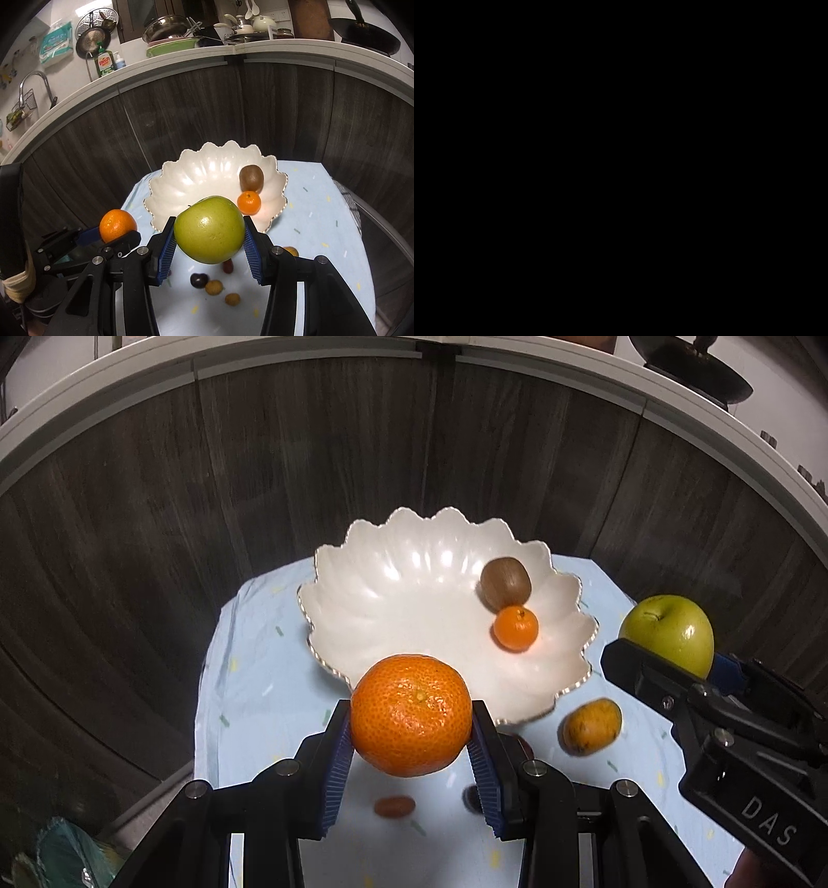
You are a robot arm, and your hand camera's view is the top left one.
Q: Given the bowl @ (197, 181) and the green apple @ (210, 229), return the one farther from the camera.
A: The more distant is the bowl.
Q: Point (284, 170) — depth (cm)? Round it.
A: 39 cm from the camera.
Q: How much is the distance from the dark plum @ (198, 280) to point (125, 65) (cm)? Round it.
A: About 104 cm, straight-line.
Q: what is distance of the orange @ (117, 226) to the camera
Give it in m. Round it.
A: 0.14 m.
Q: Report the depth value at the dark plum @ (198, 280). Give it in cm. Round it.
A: Maybe 21 cm.
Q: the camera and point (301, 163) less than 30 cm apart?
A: No.
